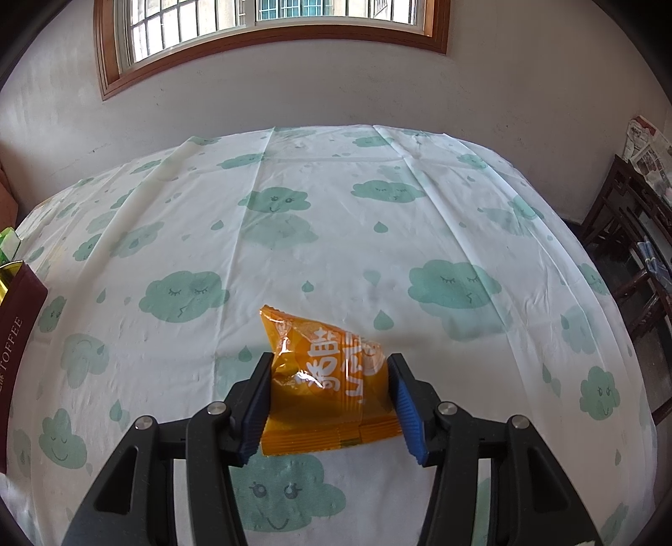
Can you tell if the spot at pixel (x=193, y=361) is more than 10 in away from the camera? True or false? False.
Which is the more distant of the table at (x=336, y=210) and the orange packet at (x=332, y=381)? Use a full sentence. In terms of distance to the camera, between the table at (x=336, y=210) and the orange packet at (x=332, y=381) the larger belongs to the table.
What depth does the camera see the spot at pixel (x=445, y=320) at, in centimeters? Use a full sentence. The spot at pixel (x=445, y=320) appears at a camera distance of 14.3 cm.
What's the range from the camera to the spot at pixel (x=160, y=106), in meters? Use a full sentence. The distance between the lens and the spot at pixel (x=160, y=106) is 0.721 m.
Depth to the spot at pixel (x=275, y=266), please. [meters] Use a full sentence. The spot at pixel (x=275, y=266) lies at roughly 0.169 m from the camera.
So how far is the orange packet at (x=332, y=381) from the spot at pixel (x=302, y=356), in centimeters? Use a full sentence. The actual distance between the orange packet at (x=332, y=381) and the spot at pixel (x=302, y=356) is close to 1.5 cm.
